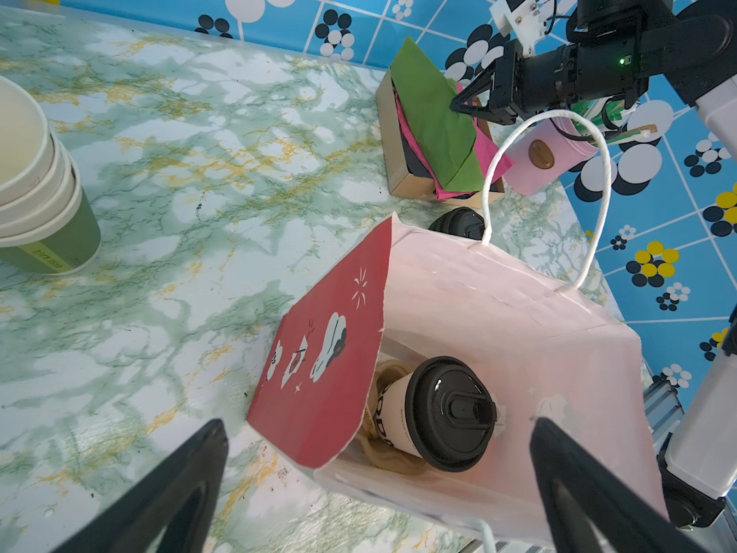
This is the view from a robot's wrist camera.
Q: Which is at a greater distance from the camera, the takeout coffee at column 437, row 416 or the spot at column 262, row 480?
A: The spot at column 262, row 480 is further away.
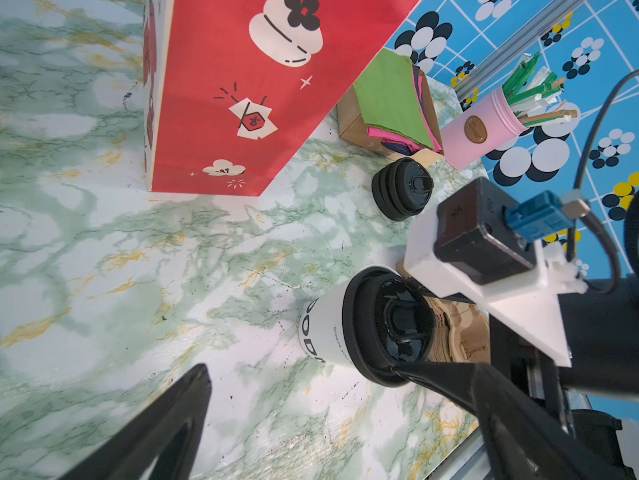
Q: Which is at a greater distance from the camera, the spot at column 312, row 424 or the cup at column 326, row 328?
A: The spot at column 312, row 424 is further away.
